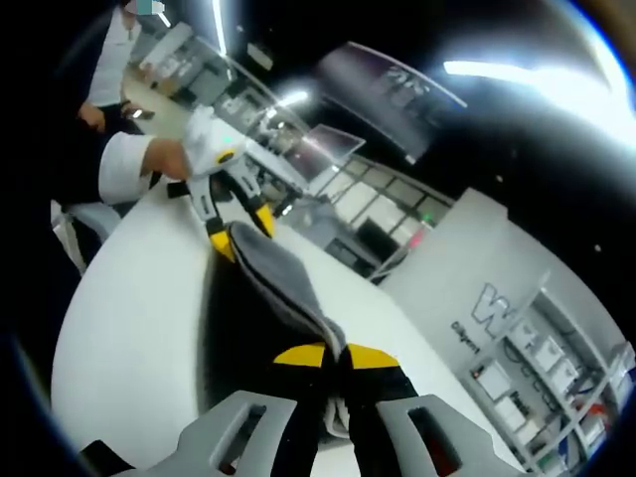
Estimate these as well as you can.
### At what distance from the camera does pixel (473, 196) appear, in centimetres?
Approximately 256.6 centimetres.

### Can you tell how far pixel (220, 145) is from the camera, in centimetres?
Approximately 19.8 centimetres.

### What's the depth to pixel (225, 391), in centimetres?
Approximately 12.3 centimetres.

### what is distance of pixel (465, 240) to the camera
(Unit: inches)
Approximately 97.0 inches.

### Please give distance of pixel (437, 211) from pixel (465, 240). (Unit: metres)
Approximately 1.175 metres.

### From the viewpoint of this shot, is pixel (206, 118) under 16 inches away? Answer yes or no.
Yes.

